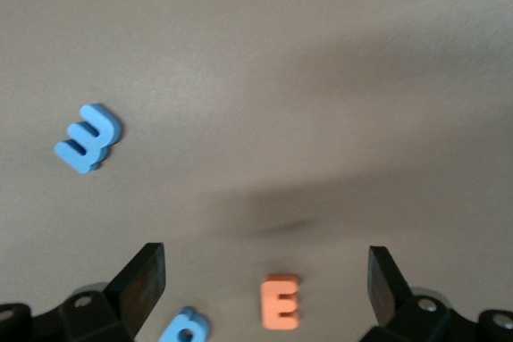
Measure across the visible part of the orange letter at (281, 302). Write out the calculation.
True span ≈ 2.2 cm
Edge pixels: (260, 302), (298, 302)
Span in pixels = 298 - 260 = 38 px
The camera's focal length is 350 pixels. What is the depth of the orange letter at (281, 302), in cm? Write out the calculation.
Depth = focal length * true span / span in pixels = 350 * 2.2 / 38 = 20.3 cm
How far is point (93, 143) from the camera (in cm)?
19.7
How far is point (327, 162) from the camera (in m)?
0.197
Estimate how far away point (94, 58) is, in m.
0.197
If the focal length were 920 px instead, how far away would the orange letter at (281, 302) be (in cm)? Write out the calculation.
Depth = focal length * true span / span in pixels = 920 * 2.2 / 38 = 53.3 cm
